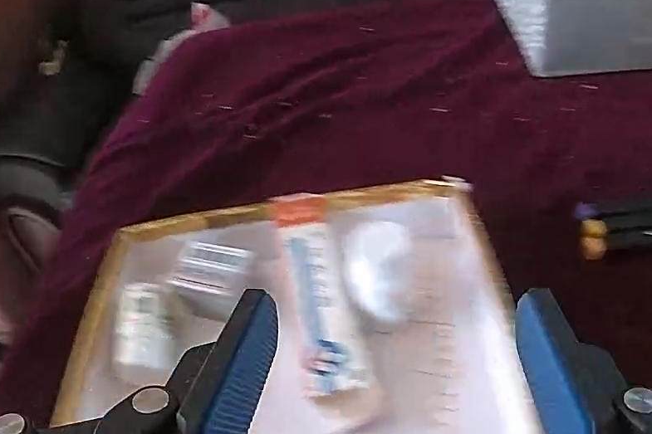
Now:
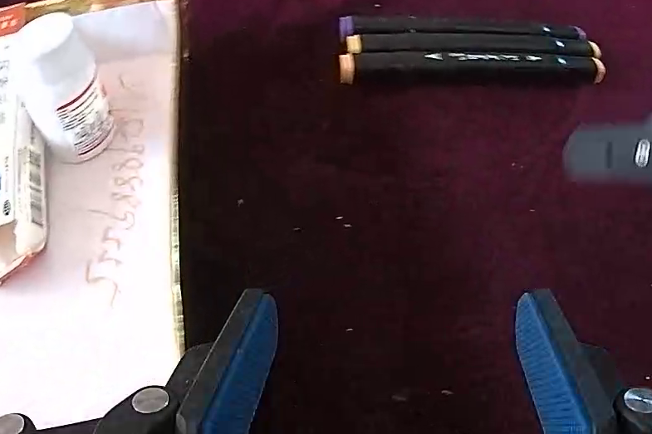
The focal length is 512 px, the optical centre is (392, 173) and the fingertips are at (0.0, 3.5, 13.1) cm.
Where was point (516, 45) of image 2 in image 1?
out of view
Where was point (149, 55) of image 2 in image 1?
[429, 240]
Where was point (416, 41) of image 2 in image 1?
[641, 221]
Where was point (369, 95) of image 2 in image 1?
[612, 267]
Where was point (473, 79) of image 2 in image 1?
out of view
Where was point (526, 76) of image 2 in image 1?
out of view
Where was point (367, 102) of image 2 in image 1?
[613, 273]
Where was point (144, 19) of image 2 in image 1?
[422, 210]
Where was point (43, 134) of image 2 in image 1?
[372, 314]
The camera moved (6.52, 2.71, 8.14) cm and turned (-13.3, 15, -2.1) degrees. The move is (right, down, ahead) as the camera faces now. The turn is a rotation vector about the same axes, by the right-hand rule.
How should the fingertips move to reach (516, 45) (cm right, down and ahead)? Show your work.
Same point in image 1: out of view, so can't triangulate
Depth by eye: about 25.5 cm
Right of the camera: about 6.5 cm
Down from the camera: about -6.7 cm
Offset = (right, down, depth) - fingertips = (6.5, -6.7, 25.5) - (0.0, 3.5, 13.1) = (6.5, -10.2, 12.4) cm
Between the fingers? no
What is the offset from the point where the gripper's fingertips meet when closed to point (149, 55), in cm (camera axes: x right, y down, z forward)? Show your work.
Same point in image 1: (429, 240)
Lens distortion: too large to triangulate
Depth by eye: about 23.3 cm
Right of the camera: about -12.2 cm
Down from the camera: about -6.0 cm
Offset = (right, down, depth) - fingertips = (-12.2, -6.0, 23.3) - (0.0, 3.5, 13.1) = (-12.2, -9.5, 10.2) cm
Between the fingers? no
